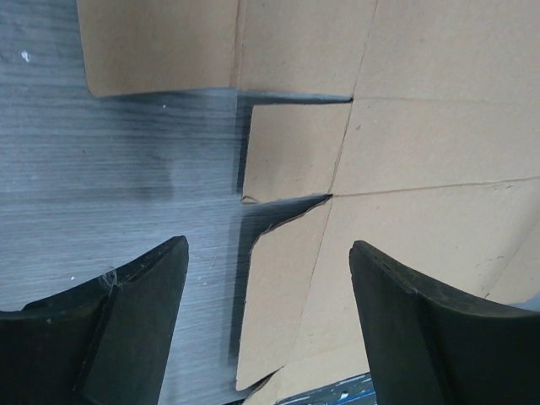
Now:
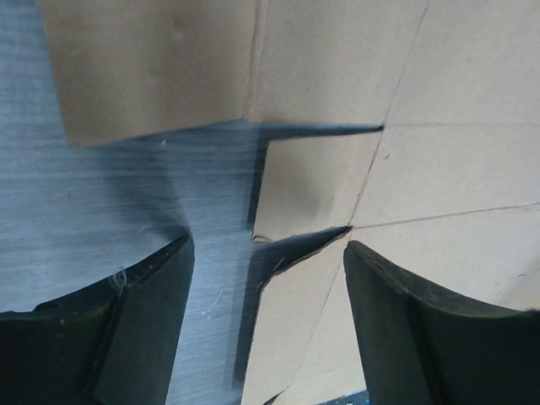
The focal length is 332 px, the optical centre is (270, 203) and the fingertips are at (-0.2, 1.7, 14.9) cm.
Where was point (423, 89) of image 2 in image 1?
[385, 66]
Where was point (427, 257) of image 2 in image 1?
[406, 231]
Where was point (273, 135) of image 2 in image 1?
[257, 102]
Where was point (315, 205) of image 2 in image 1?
[296, 171]
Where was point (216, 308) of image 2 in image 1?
[211, 273]
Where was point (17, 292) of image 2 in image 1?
[35, 244]
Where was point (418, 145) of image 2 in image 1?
[386, 118]
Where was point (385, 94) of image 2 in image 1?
[351, 69]
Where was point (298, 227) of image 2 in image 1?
[282, 191]
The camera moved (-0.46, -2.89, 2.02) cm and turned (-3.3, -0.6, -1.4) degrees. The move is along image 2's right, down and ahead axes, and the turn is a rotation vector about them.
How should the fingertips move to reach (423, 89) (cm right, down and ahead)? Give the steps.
In image 1: (385, 66)
Lens distortion: small
With the camera's turn undone = (385, 66) rotated by (3.3, 0.6, 1.4) degrees = (396, 45)
Parallax in y = 45 - 89 = -44 px
Pixels from centre = 45 - 203 = -158 px
Depth = (focal length · move down - pixels from centre · move ahead) / parallax = (332 · (-2.89) - (-158) · 2.02) / (-44) = (-959.48 - (-319.16)) / (-44) = -640.32 / (-44) = 14.6 cm
Right of the camera = (x - centre x) · depth / focal length = (423 - 270) · 14.6 / 332 = 6.7 cm
Down from the camera = (y - centre y) · depth / focal length = (89 - 203) · 14.6 / 332 = -5.0 cm
Offset = (right, down, depth) - fingertips = (6.7, -5.0, 14.6) - (-0.2, 1.7, 14.9) = (6.9, -6.7, -0.3) cm
If I closed now, would that point be between the fingertips? no
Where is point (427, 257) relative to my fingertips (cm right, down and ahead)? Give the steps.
In image 1: (406, 231)
Lens distortion: small
With the camera's turn undone = (406, 231) rotated by (3.3, 0.6, 1.4) degrees = (409, 215)
Parallax in y = 215 - 257 = -42 px
Pixels from centre = 215 - 203 = 12 px
Depth = (focal length · move down - pixels from centre · move ahead) / parallax = (332 · (-2.89) - 12 · 2.02) / (-42) = (-959.48 - 24.24) / (-42) = -983.72 / (-42) = 23.4 cm
Right of the camera = (x - centre x) · depth / focal length = (427 - 270) · 23.4 / 332 = 11.1 cm
Down from the camera = (y - centre y) · depth / focal length = (257 - 203) · 23.4 / 332 = 3.8 cm
Offset = (right, down, depth) - fingertips = (11.1, 3.8, 23.4) - (-0.2, 1.7, 14.9) = (11.3, 2.1, 8.5) cm
If I closed now, would that point be between the fingertips? no
